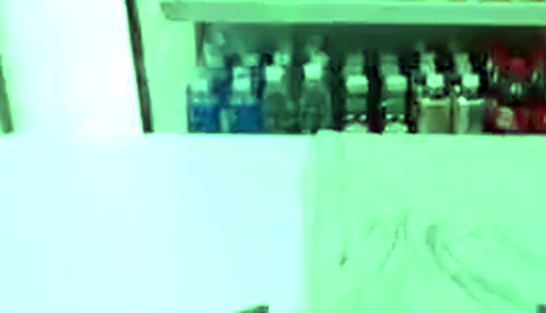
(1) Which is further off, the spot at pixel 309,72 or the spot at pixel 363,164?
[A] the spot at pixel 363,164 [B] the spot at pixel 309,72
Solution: B
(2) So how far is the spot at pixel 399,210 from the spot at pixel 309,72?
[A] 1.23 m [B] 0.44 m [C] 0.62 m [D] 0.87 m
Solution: D
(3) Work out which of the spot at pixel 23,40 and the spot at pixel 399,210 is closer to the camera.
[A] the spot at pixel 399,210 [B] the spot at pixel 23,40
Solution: A
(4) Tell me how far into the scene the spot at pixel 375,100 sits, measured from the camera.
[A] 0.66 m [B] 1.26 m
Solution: B
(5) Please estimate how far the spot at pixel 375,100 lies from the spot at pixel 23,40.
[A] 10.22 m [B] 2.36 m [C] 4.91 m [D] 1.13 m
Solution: D
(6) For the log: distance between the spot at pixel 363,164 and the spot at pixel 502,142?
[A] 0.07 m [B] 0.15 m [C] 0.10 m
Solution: C
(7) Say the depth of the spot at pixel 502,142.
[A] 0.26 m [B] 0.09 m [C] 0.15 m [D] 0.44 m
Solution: D
